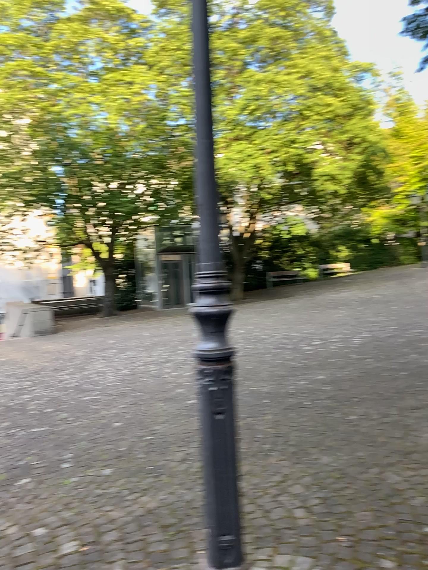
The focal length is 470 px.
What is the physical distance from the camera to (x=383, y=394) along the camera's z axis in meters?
4.37

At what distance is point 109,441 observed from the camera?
400 centimetres

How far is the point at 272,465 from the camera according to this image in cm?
320

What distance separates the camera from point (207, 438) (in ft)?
12.7

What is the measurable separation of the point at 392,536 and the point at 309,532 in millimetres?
387

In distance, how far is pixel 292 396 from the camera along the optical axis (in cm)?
464

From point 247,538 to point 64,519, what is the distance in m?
1.17

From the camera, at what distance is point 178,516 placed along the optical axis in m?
2.63

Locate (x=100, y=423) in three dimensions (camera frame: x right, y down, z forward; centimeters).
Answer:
(-107, 137, 448)

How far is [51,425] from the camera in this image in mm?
4520

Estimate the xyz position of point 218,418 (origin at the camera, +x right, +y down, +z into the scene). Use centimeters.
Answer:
(5, 131, 442)

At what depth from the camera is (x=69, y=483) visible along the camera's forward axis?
10.8 ft

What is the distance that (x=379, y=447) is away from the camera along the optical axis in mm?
3299

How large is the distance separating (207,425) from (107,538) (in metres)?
1.77

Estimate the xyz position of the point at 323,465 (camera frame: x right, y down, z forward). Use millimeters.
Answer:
(727, 1232, 3125)
